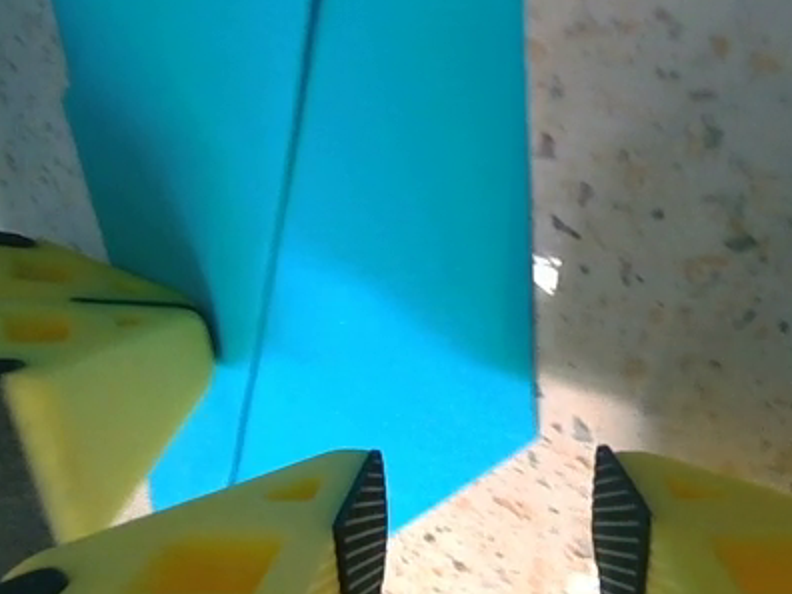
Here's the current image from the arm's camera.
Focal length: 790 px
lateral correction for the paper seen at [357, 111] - Left.
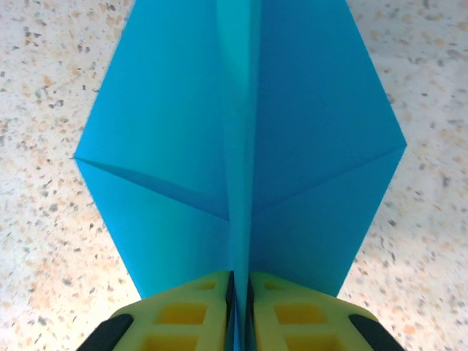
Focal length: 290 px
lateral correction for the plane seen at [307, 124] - Right.
